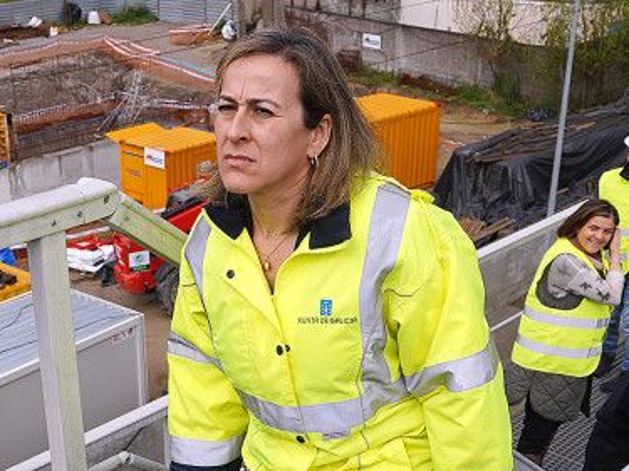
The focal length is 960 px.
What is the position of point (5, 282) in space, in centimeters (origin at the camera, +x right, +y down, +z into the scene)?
(-375, 57, 1138)

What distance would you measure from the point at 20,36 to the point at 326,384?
4461 centimetres

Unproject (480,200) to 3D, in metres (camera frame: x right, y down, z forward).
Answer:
(3.20, -0.66, 19.23)

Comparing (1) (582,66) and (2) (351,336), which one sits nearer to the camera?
(2) (351,336)

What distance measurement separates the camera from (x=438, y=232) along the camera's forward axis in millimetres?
2173

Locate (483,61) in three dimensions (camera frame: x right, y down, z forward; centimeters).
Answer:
(550, -572, 3277)

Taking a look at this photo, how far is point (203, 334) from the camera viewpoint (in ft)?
7.75

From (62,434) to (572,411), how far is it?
3.41 m

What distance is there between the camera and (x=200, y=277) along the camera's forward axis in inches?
91.4

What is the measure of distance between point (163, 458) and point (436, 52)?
88.0ft

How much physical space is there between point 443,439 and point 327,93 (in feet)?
2.71

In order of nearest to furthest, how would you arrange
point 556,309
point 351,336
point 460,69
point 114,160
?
point 351,336 < point 556,309 < point 114,160 < point 460,69

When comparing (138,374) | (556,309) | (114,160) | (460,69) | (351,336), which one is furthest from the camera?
(460,69)

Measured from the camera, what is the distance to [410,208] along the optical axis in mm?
2179

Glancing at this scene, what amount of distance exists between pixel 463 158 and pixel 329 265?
17669 millimetres

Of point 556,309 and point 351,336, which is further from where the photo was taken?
point 556,309

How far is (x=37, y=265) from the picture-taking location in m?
2.40

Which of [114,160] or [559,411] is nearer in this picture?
[559,411]

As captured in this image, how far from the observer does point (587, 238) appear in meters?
5.03

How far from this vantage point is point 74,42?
39.0 m

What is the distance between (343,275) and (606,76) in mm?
28600

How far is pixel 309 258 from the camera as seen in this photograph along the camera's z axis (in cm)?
213

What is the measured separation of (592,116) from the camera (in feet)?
72.7
